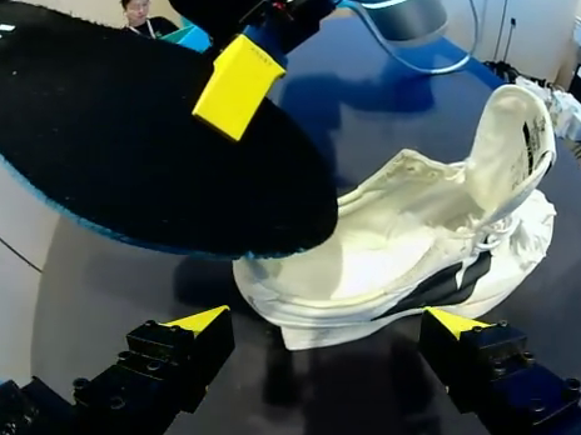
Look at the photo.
Give me the depth of the point at (495, 228).
a: 24.8 cm b: 47.6 cm c: 6.7 cm d: 12.9 cm
d: 12.9 cm

Report the depth value at the point at (117, 260).
a: 14.1 cm b: 30.2 cm c: 64.5 cm d: 6.6 cm
b: 30.2 cm

need distance the point at (117, 260) to the point at (438, 96)
a: 55.4 cm b: 105.7 cm
a: 55.4 cm

What's the camera depth reading for the point at (405, 214)?
a: 61.7 cm b: 27.4 cm c: 41.1 cm d: 18.3 cm
d: 18.3 cm

What's the depth to the point at (438, 96)?
a: 77.4 cm b: 16.9 cm c: 165.8 cm d: 36.2 cm
d: 36.2 cm

